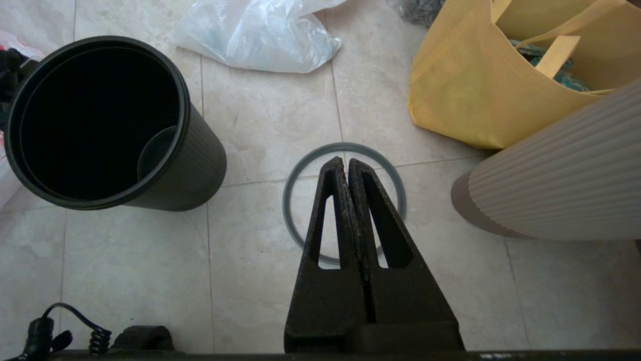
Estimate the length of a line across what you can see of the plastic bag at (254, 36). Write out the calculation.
True size ≈ 34.8 cm
Endpoints: (174, 36), (330, 36)
Size in pixels = 330 - 174 = 156 px
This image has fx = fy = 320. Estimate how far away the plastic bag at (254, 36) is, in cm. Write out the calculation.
Depth = focal length × true size / size in pixels = 320 × 34.8 / 156 = 71.4 cm
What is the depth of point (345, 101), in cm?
72.4
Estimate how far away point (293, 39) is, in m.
0.66
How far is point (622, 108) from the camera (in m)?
0.30
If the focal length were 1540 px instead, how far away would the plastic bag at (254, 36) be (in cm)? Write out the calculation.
Depth = focal length × true size / size in pixels = 1540 × 34.8 / 156 = 343.5 cm
